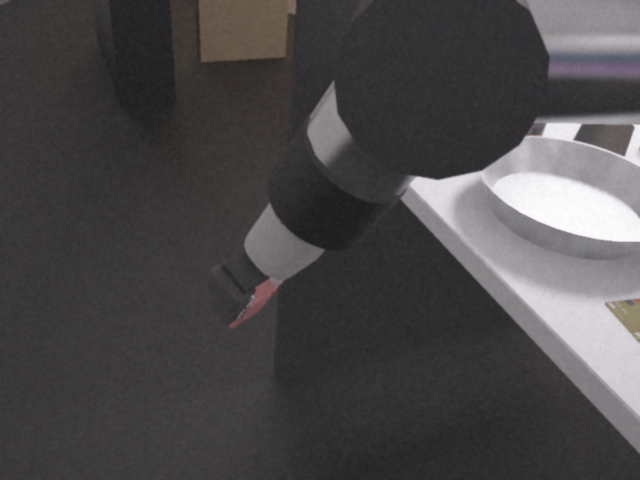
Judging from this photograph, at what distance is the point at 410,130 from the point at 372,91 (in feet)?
0.076

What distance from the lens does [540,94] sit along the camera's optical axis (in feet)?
0.746

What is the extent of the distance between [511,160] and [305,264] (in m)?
0.514

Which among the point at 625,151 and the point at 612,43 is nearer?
the point at 612,43

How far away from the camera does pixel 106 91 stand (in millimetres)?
2786

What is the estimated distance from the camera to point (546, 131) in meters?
0.928

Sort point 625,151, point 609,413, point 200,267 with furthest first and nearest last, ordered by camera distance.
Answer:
point 200,267 → point 625,151 → point 609,413

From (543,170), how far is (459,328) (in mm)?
966

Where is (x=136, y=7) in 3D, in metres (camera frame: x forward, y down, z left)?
(2.439, -0.973, 0.768)

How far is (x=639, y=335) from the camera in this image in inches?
22.20

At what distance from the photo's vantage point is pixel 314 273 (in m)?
1.326

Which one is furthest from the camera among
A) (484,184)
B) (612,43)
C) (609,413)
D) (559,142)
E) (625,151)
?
(625,151)

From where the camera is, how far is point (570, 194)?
0.765 metres

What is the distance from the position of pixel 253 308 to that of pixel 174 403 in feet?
3.563

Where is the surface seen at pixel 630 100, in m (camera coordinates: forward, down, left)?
(0.244, -0.058, -0.130)

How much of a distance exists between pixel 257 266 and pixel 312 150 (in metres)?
0.096

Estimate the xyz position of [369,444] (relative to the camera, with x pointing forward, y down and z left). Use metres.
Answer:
(1.363, 0.478, -0.116)

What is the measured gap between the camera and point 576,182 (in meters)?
0.793

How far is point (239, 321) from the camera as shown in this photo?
0.425 m

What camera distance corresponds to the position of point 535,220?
63.4 cm

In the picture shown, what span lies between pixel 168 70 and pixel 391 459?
2.017 metres

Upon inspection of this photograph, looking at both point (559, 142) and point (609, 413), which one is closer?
point (609, 413)

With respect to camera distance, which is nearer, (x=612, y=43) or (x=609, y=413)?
(x=612, y=43)
